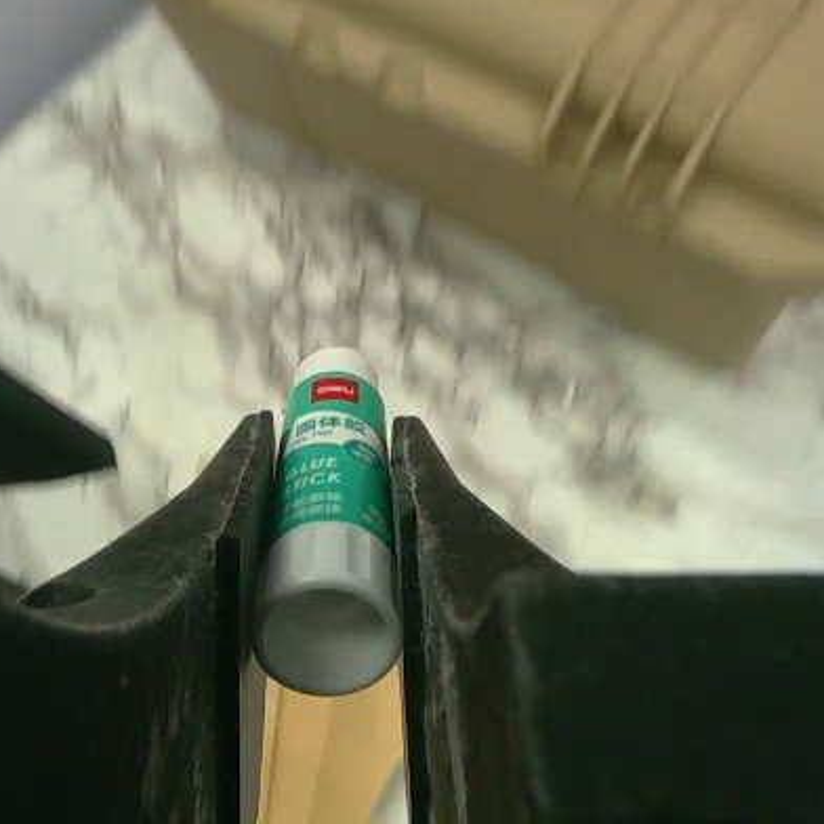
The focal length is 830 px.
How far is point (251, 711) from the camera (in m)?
0.107
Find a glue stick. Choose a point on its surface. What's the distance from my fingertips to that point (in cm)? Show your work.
Where the fingertips would meet: pixel (344, 433), depth ≈ 14.9 cm
Glue stick: pixel (331, 629), depth ≈ 10.4 cm
Forward = object depth - fingertip depth = 10.4 - 14.9 = -4.5 cm
Right of the fingertips ≈ 0.0 cm
Down from the fingertips ≈ 1.9 cm
Straight-line distance = √(forward² + right² + down²) = √((-4.5)² + 0.0² + 1.9²) = 4.9 cm
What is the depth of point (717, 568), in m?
0.432
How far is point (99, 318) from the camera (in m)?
0.568
